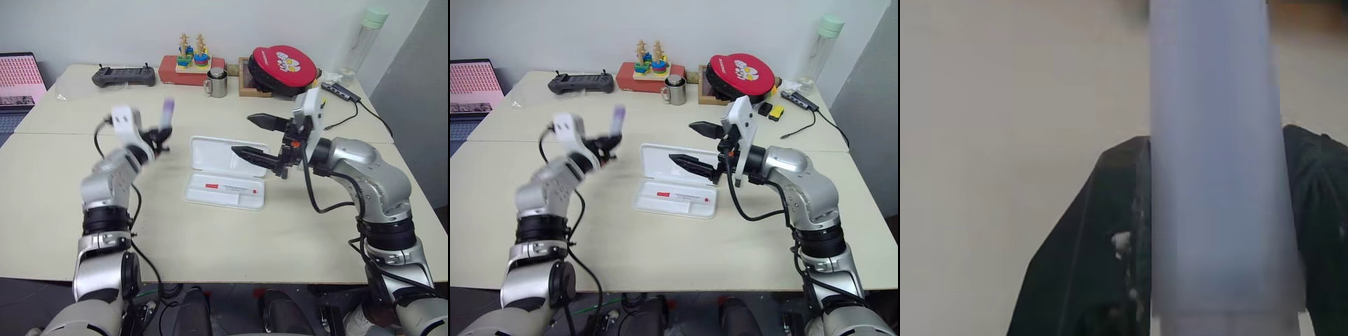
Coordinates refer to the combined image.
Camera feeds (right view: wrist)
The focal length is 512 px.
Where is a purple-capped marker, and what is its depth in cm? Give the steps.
Pixel: (1209, 121)
Edge pixels: (1150, 108), (1279, 107)
Apparent size = √((1279 - 1150)² + (108 - 107)²) = 129 px
Real size ≈ 2.4 cm
Distance from the camera = focal length · real size / apparent size = 512 · 2.4 / 129 = 9.5 cm
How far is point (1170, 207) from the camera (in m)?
0.083
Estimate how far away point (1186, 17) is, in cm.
10.2
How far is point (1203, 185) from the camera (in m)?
0.084
